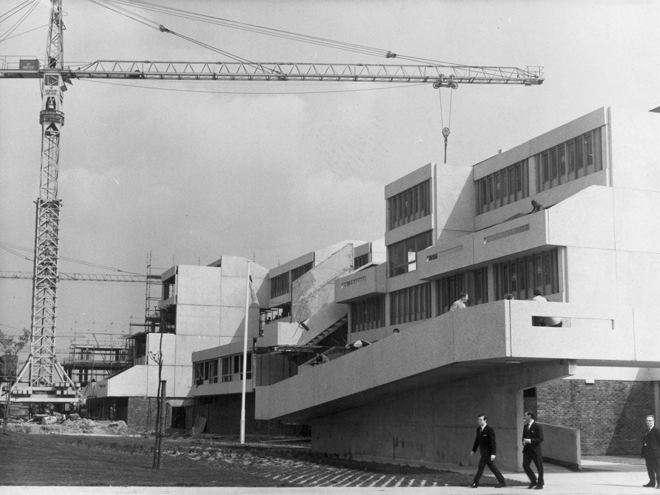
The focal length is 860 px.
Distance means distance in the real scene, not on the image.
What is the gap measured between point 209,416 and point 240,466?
44928 mm

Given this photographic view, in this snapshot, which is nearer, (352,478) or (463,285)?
(352,478)

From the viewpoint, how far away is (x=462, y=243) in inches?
1487

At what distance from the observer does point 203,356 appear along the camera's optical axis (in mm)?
71250

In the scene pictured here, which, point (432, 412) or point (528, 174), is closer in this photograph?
point (432, 412)

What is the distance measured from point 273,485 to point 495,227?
18470 millimetres

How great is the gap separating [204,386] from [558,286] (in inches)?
1729

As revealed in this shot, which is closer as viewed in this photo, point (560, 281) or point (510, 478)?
point (510, 478)

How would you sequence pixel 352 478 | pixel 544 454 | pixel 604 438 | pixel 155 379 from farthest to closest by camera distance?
pixel 155 379 → pixel 604 438 → pixel 544 454 → pixel 352 478

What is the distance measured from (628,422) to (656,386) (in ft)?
6.45

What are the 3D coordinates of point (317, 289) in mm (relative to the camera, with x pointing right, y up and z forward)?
(-844, -2834, 57969)

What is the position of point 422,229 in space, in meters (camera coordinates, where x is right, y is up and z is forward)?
(4.65, 0.89, 43.38)

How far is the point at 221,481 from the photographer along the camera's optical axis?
20.1 metres

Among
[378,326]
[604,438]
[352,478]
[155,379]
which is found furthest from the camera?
[155,379]

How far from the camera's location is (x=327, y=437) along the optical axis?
36.2m

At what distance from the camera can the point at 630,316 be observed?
24.9 metres

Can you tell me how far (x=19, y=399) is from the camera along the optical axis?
3127 inches

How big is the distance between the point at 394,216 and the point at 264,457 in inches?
741

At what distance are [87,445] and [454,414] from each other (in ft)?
47.6

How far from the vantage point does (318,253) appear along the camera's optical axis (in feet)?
229

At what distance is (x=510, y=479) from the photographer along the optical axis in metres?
23.1

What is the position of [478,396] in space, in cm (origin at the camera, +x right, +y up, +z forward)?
(483, -483, 2809)

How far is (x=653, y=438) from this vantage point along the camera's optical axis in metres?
20.5
